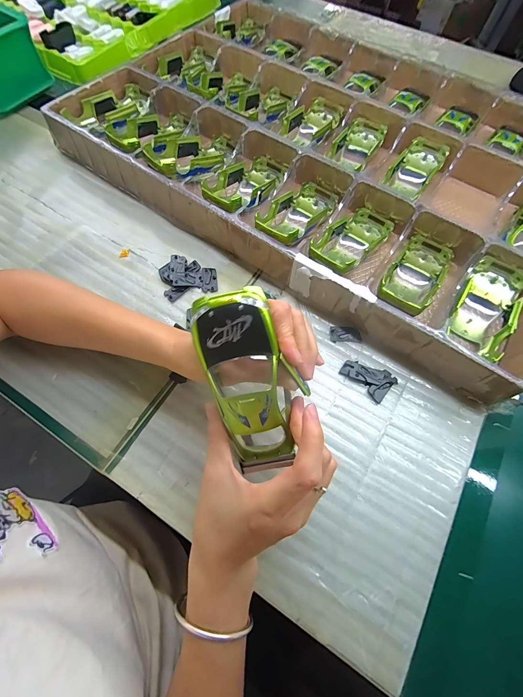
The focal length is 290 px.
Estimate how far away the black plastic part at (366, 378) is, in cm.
29.4
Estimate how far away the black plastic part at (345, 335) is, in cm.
31.4
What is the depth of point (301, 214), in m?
0.336
